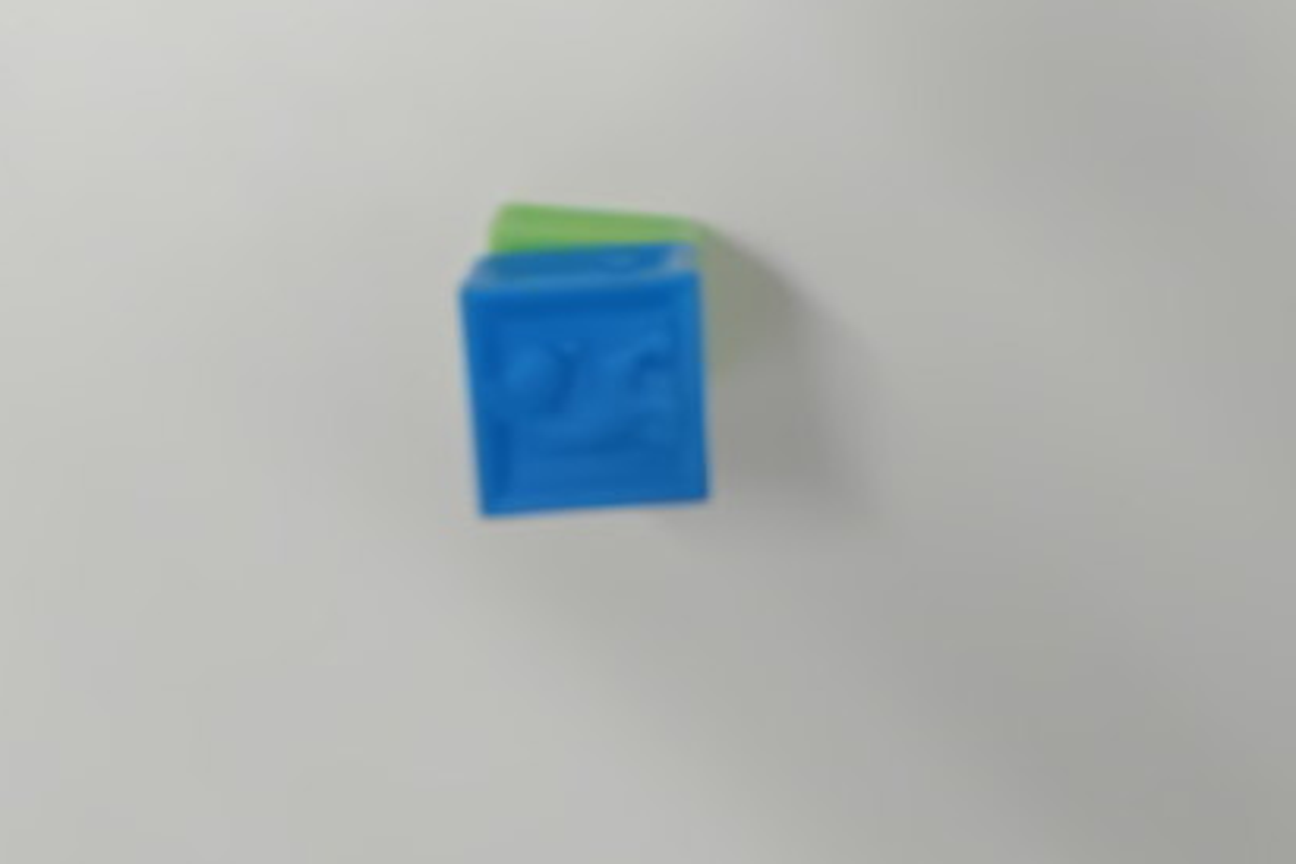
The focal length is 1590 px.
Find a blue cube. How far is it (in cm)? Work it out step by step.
Position in the image: (578, 335)
Opposite edges: (471, 387), (701, 370)
Size in pixels = √((701 - 471)² + (387 - 370)²) = 231 px
True size ≈ 5.2 cm
Depth = focal length · true size / size in pixels = 1590 · 5.2 / 231 = 35.8 cm
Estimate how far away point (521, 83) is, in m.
0.439
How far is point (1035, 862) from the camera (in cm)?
50.5
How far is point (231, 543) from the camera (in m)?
0.476
